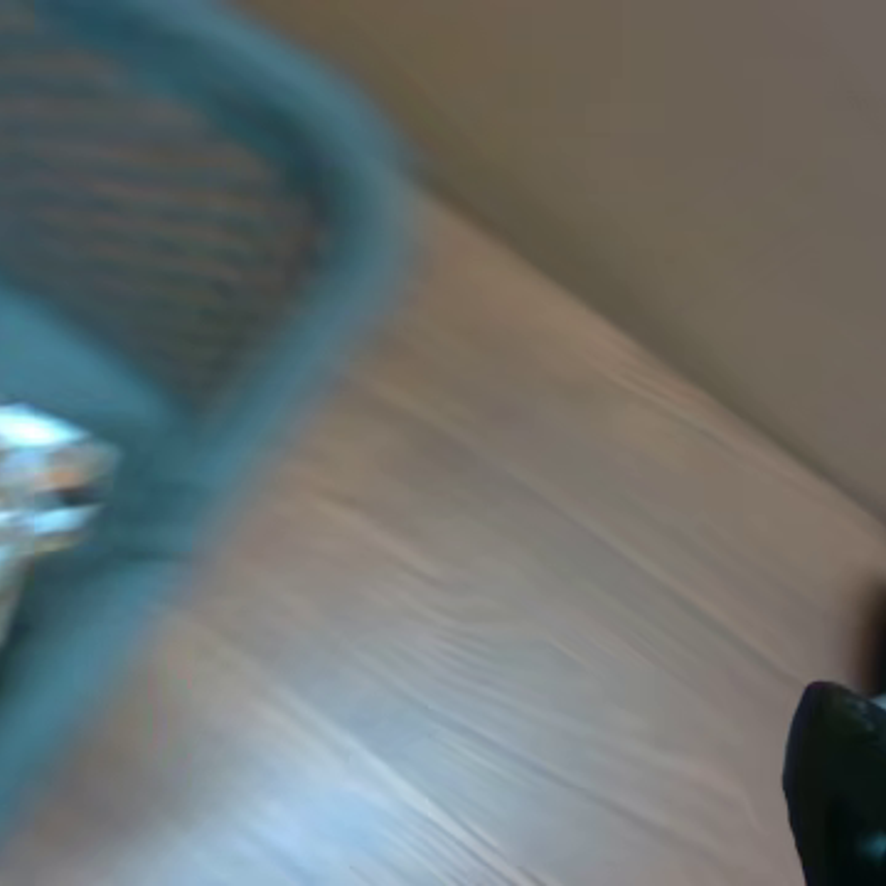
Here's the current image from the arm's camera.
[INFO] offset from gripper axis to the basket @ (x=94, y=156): Left: 11.4 centimetres, then up: 3.2 centimetres.
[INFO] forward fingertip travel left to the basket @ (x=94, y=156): 30.3 centimetres.
